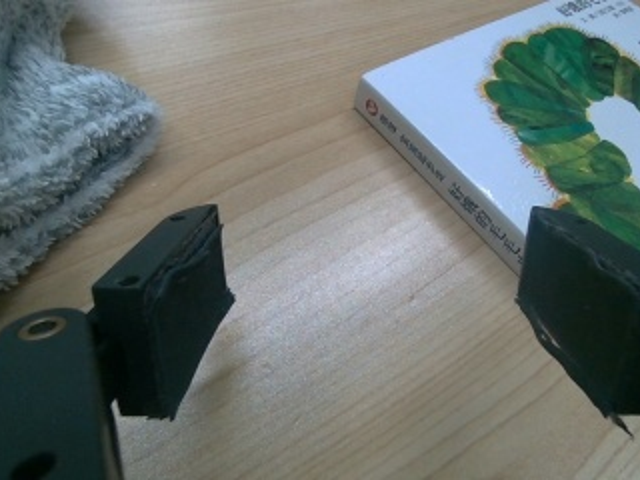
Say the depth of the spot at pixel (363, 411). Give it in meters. approximately 0.119 m
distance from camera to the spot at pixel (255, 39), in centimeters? approximately 18.9 cm
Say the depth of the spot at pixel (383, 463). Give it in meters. approximately 0.113 m
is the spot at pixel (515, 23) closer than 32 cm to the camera yes
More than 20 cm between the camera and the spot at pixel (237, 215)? no
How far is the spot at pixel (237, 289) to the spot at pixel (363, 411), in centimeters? approximately 5.1 cm
